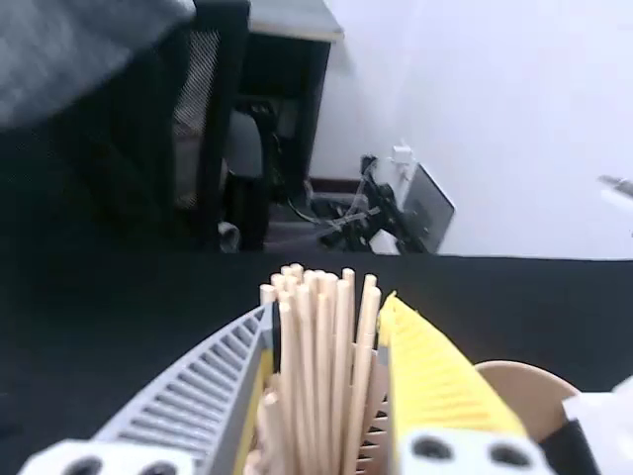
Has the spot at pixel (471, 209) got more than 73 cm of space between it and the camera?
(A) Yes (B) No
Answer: (A) Yes
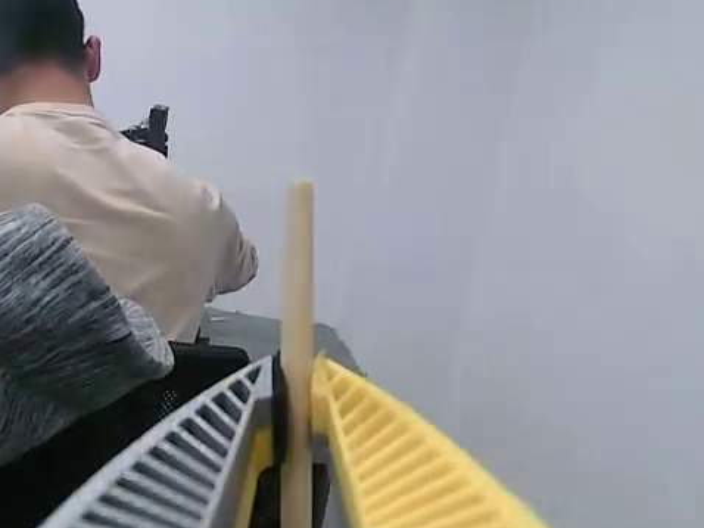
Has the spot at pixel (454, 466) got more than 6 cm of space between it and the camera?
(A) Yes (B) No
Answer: (A) Yes
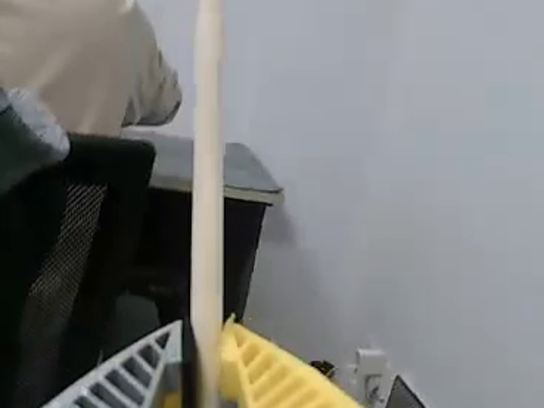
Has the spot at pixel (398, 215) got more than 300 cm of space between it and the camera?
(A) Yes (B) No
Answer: (B) No
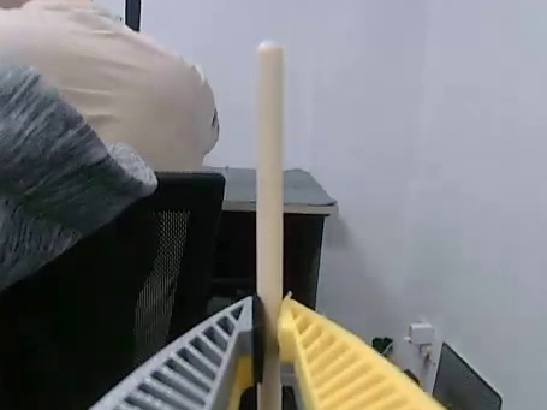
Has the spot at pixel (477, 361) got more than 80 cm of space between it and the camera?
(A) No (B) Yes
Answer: (B) Yes
